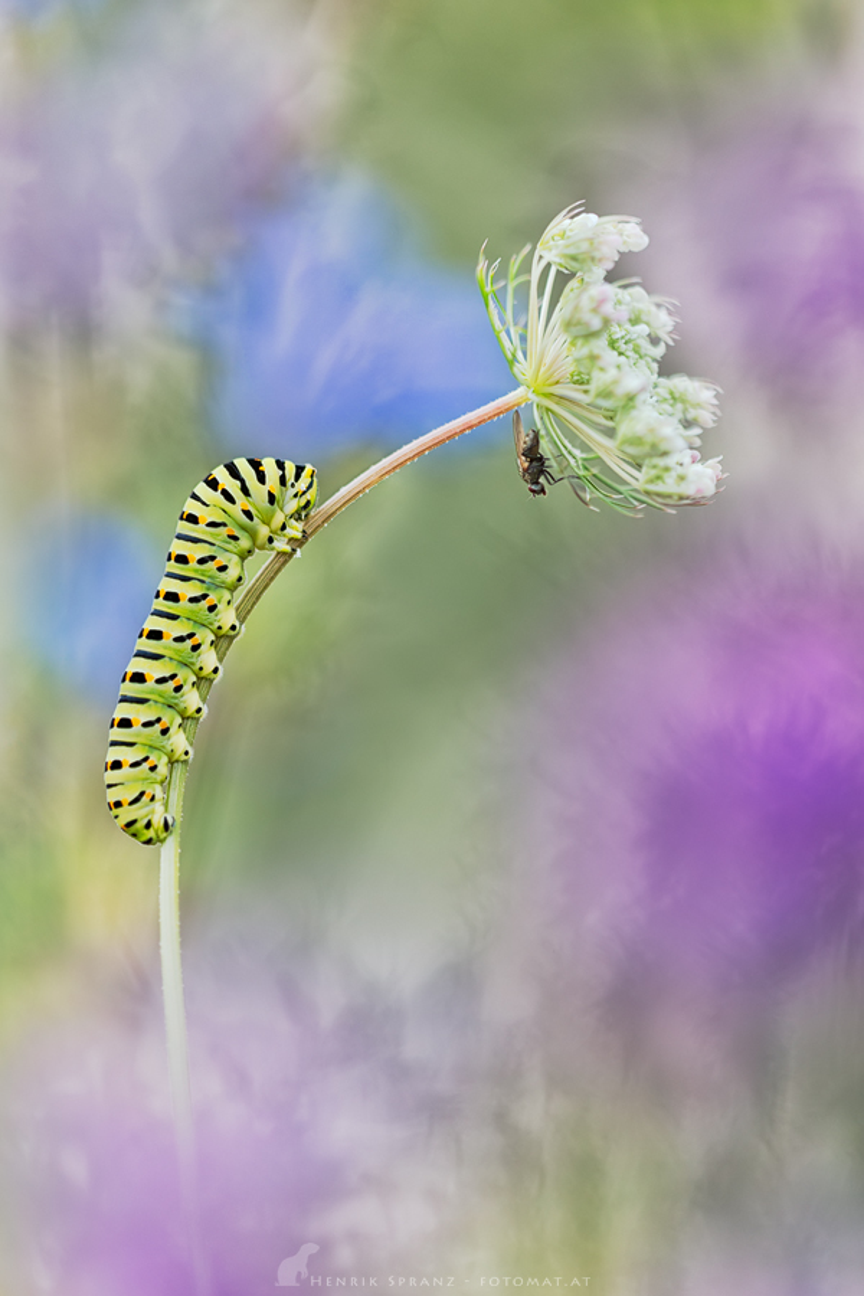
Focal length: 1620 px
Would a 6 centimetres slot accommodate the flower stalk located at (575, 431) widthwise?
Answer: yep
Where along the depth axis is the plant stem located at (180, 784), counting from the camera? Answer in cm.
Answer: 15.3 centimetres
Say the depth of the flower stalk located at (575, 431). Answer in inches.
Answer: 5.6 inches
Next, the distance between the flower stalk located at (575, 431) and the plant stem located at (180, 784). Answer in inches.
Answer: 1.9 inches
